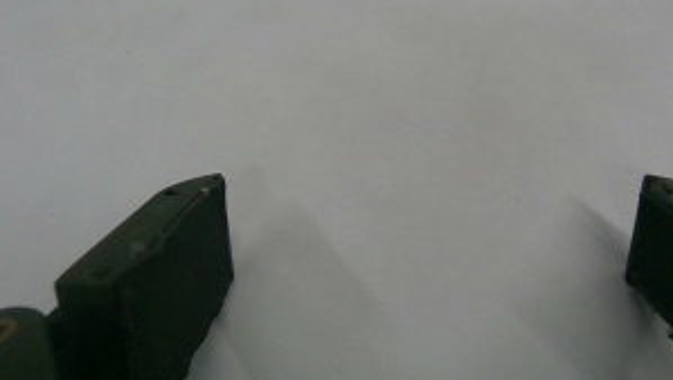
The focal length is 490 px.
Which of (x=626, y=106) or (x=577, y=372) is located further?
(x=626, y=106)

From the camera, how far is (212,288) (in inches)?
3.44

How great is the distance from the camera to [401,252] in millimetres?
102

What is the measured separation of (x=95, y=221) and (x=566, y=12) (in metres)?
0.13

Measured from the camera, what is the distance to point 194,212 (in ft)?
0.26

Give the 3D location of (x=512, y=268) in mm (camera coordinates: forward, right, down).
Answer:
(98, 36, 16)

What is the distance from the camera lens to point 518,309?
9.4 cm

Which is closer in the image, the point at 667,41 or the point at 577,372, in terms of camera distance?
the point at 577,372

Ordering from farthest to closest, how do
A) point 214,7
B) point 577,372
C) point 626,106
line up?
point 214,7, point 626,106, point 577,372

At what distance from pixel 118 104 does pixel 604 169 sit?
0.386ft

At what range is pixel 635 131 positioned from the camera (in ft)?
0.36

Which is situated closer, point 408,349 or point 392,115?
point 408,349

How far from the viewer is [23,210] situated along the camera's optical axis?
0.12 metres

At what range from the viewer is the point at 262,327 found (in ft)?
0.32

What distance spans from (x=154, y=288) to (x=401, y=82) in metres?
0.08

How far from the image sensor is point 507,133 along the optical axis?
4.40 inches

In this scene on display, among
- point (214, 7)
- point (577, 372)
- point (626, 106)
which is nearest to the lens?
point (577, 372)

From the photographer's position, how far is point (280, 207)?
109 millimetres

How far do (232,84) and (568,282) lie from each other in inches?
3.58

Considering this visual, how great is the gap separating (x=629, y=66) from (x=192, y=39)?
0.377 feet

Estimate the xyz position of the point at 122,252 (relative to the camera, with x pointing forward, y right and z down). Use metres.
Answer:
(0.067, -0.028, 0.008)

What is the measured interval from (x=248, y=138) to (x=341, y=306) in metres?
0.05

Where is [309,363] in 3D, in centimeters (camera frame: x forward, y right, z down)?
(9.5, -0.5, 3.3)
